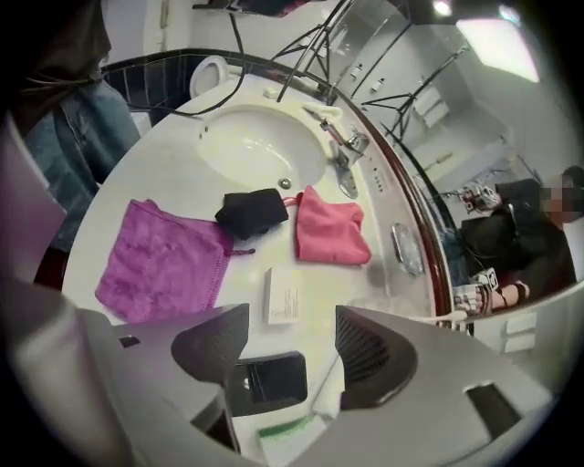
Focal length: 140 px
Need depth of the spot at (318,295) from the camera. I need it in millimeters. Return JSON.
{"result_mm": 202}
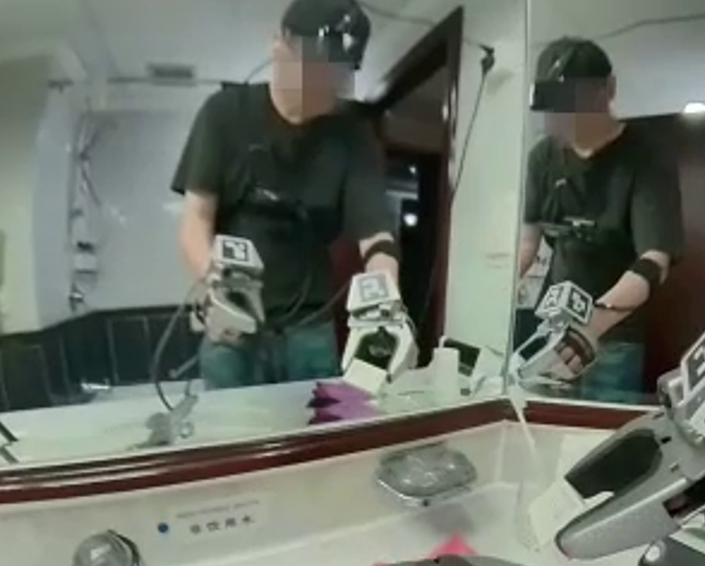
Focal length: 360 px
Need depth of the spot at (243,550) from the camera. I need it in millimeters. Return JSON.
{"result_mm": 316}
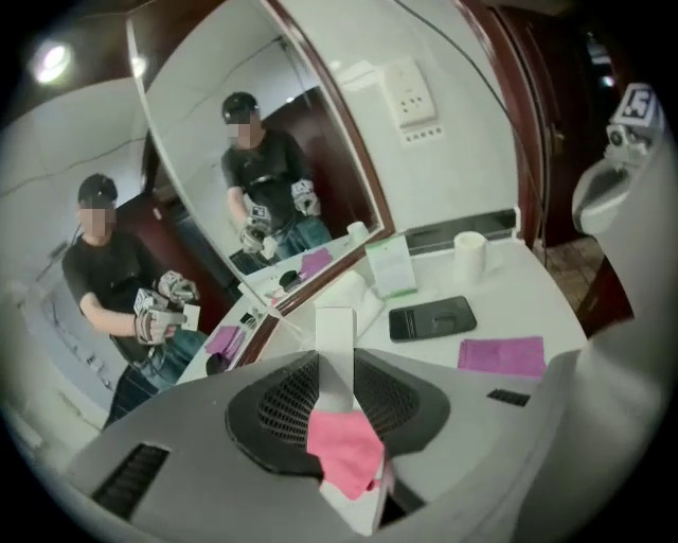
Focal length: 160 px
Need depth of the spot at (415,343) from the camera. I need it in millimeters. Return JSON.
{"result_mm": 266}
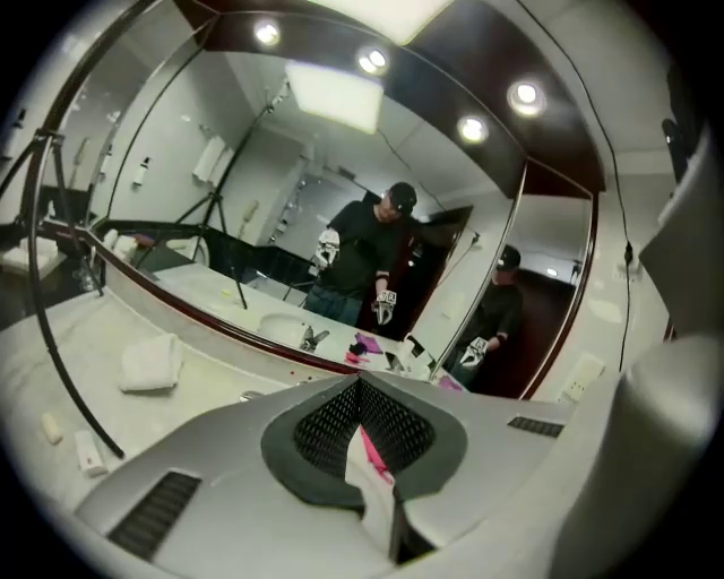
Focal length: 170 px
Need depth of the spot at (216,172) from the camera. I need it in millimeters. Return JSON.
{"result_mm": 1053}
